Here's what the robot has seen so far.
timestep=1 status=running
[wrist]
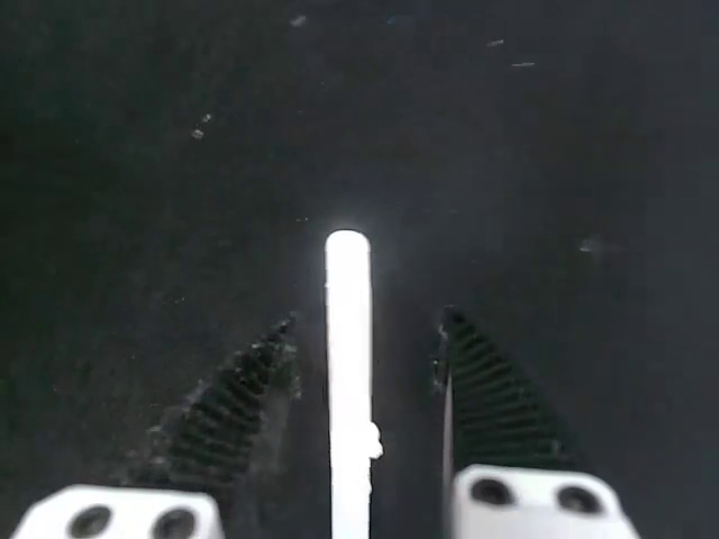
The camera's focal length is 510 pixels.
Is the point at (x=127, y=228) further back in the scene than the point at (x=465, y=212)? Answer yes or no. no
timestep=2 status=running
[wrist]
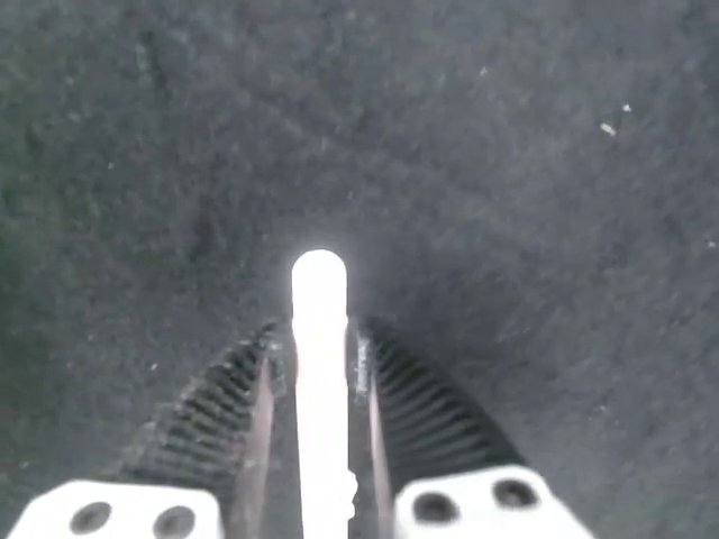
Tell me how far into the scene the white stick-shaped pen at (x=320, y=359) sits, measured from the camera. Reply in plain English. The white stick-shaped pen at (x=320, y=359) is at a depth of 12.0 centimetres.
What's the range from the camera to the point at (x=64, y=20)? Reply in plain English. The depth at the point at (x=64, y=20) is 9.6 centimetres.
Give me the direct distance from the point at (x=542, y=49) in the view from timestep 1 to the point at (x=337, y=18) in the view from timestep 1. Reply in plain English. The real-world distance between the point at (x=542, y=49) in the view from timestep 1 and the point at (x=337, y=18) in the view from timestep 1 is approximately 6.5 centimetres.
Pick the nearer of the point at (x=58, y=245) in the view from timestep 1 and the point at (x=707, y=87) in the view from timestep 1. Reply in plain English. Checking the point at (x=58, y=245) in the view from timestep 1 against the point at (x=707, y=87) in the view from timestep 1, the one with less depth is the point at (x=58, y=245) in the view from timestep 1.
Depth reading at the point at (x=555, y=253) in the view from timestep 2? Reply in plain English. The depth at the point at (x=555, y=253) in the view from timestep 2 is 11.3 centimetres.
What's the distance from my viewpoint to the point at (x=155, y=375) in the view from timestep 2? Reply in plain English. The distance from the camera to the point at (x=155, y=375) in the view from timestep 2 is 12.9 centimetres.
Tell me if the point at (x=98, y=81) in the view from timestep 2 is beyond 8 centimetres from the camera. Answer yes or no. yes
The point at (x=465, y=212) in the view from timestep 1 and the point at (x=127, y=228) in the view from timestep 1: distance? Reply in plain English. The real-world distance between the point at (x=465, y=212) in the view from timestep 1 and the point at (x=127, y=228) in the view from timestep 1 is approximately 10.1 centimetres.
